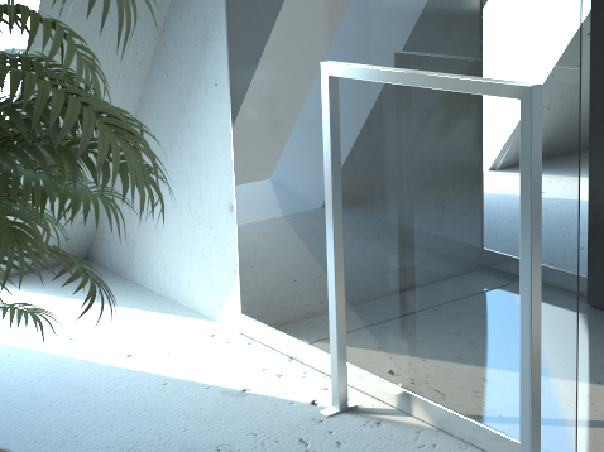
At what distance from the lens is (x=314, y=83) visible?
284cm

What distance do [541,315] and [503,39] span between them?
1.88 ft

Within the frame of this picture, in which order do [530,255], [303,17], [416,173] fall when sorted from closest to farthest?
[530,255] < [416,173] < [303,17]

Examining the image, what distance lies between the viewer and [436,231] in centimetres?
258

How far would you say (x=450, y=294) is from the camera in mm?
2587

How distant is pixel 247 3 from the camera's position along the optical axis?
3.01 meters

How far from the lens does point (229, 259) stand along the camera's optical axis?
10.9 ft

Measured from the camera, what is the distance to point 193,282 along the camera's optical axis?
3.52 m

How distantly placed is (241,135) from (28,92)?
5.37 ft

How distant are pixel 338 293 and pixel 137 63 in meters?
1.16

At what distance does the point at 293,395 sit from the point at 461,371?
49 cm

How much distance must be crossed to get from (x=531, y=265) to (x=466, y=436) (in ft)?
1.94

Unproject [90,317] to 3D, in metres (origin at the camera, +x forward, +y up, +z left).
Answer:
(3.51, -0.29, 0.67)

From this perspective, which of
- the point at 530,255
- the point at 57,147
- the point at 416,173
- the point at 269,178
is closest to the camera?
the point at 57,147

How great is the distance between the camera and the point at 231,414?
2.80 m

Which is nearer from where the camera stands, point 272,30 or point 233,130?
point 272,30

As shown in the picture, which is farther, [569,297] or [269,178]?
[269,178]

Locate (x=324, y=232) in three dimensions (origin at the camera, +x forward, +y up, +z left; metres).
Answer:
(2.93, -0.02, -0.06)

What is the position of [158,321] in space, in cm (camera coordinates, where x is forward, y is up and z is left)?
(346, -29, 44)

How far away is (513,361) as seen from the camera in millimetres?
2470

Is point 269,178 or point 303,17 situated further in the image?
point 269,178

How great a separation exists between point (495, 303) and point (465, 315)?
10 cm

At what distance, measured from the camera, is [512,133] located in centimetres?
234
